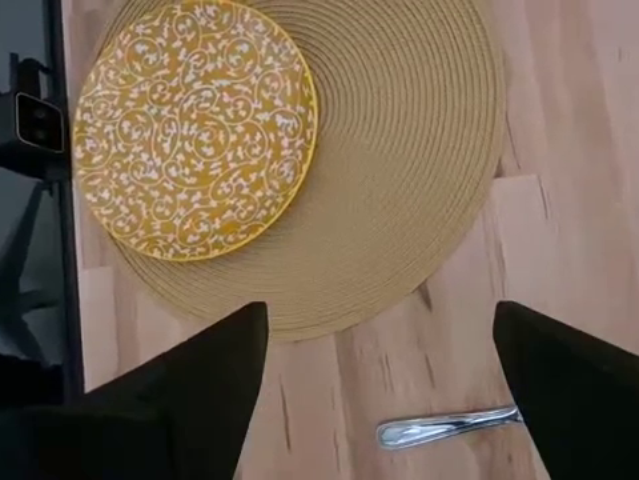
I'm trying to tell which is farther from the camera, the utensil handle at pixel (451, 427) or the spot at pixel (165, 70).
spot at pixel (165, 70)

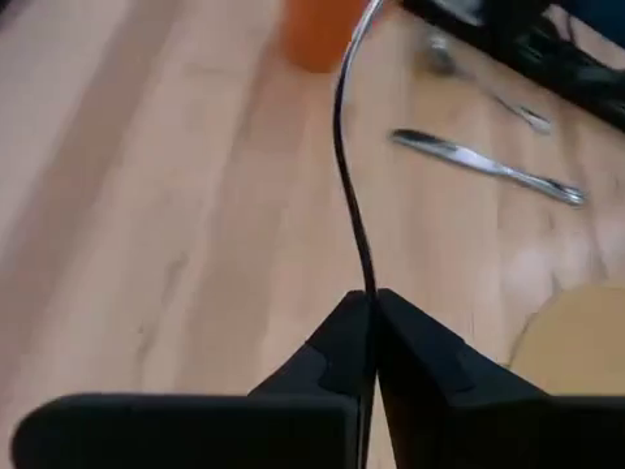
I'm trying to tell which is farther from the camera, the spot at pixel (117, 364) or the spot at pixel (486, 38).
spot at pixel (486, 38)

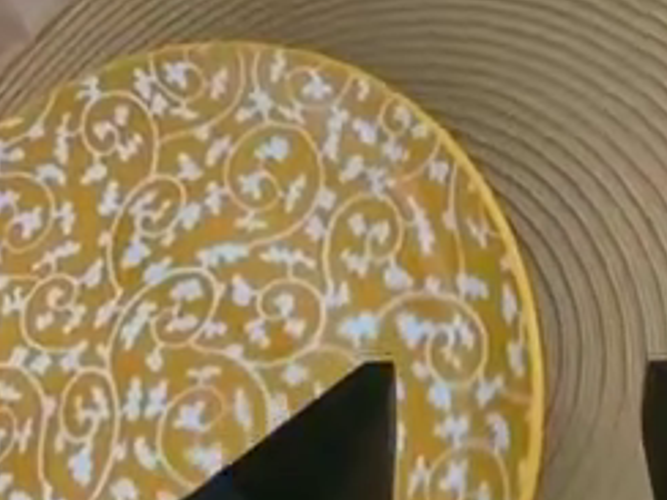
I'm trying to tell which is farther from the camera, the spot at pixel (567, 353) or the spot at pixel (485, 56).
spot at pixel (485, 56)

